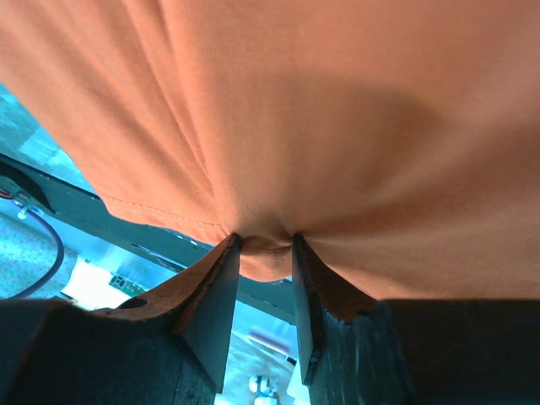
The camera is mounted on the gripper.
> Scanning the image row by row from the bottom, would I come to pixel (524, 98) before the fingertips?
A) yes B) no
B
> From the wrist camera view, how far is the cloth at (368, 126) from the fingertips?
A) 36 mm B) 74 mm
B
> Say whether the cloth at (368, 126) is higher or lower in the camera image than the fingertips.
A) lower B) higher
B
